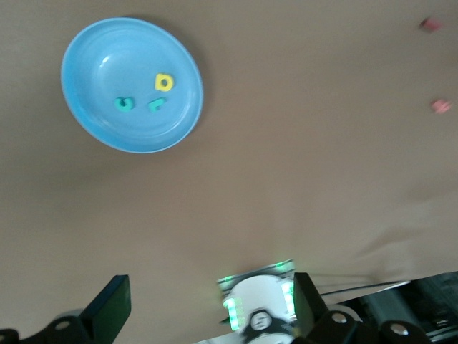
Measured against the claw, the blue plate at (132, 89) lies left.
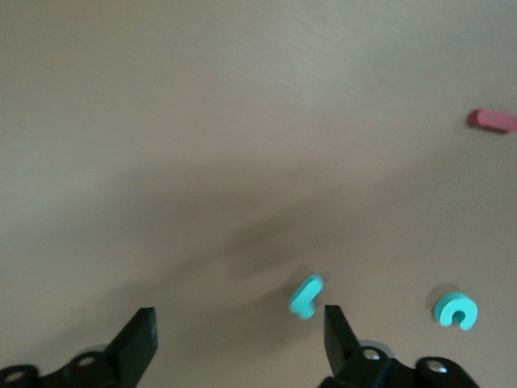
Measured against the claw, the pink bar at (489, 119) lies right.
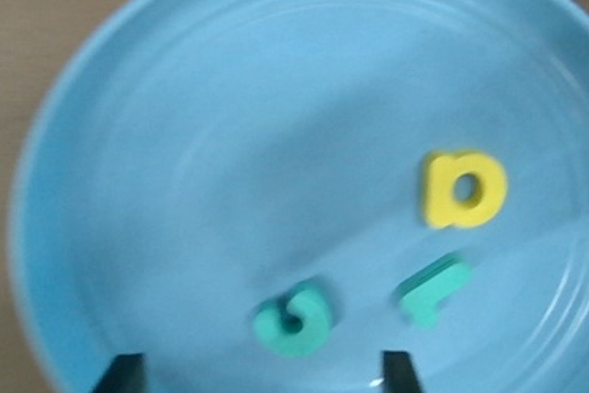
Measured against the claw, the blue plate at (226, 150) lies left.
